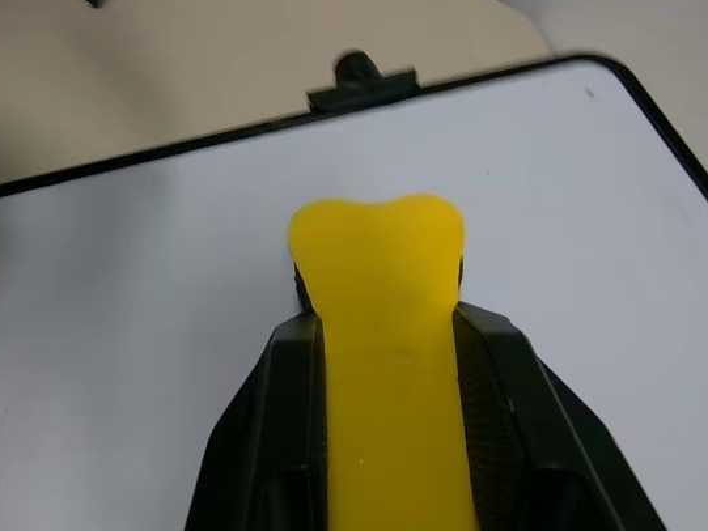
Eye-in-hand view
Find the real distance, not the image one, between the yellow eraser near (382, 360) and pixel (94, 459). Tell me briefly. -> ~57 mm
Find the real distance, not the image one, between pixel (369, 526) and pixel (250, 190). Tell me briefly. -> ~76 mm
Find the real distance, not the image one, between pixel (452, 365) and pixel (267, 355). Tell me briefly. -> ~34 mm
